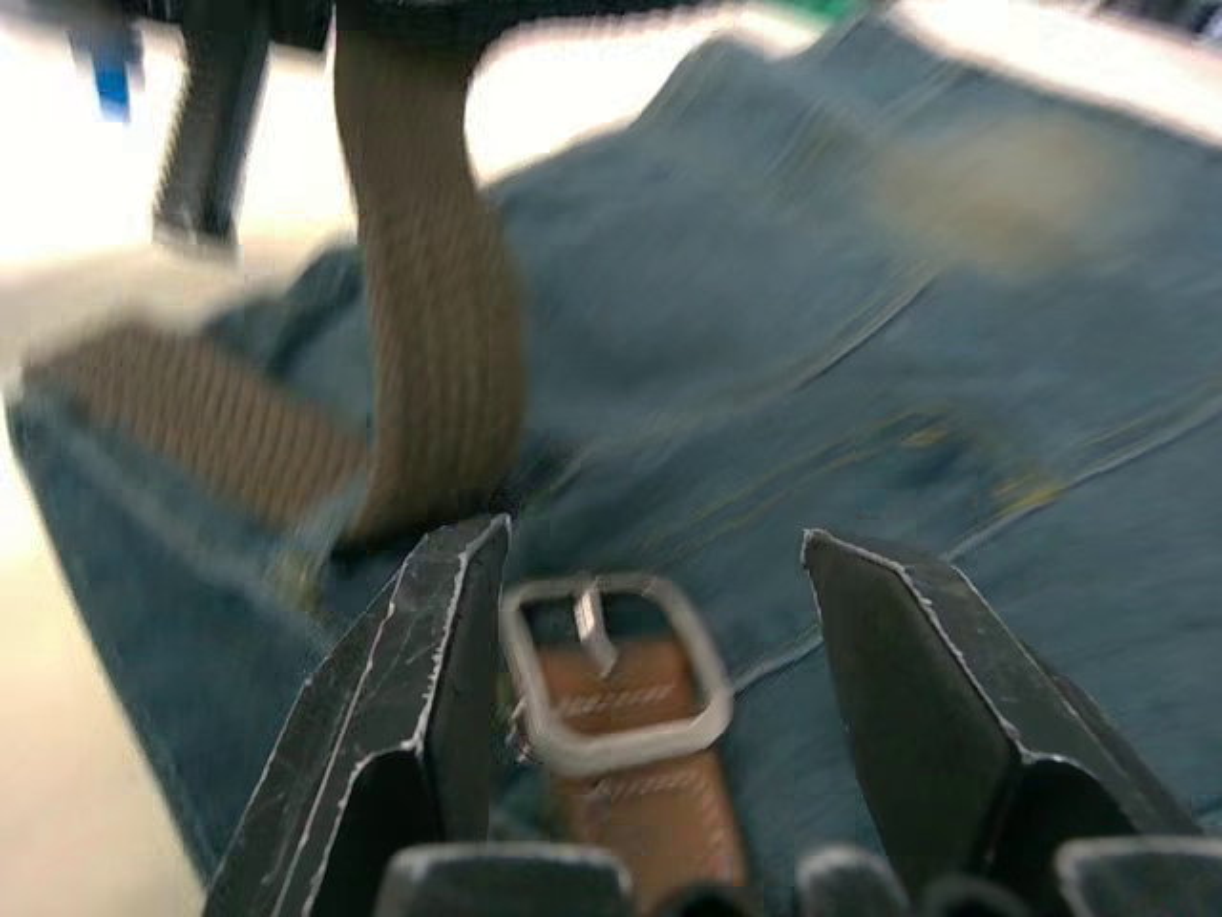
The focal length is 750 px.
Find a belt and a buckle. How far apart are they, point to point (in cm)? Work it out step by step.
Belt: at (621, 721), depth: about 15.1 cm
Buckle: at (569, 753), depth: about 14.5 cm
Difference across the image: about 1.1 cm
Depth difference = 15.1 - 14.5 = 0.6 cm
Distance = sqrt(difference across the image^2 + depth difference^2) = sqrt(1.1^2 + 0.6^2) = 1.3 cm
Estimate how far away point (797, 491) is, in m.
0.208
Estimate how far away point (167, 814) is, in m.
0.150
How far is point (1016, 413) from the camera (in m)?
0.231
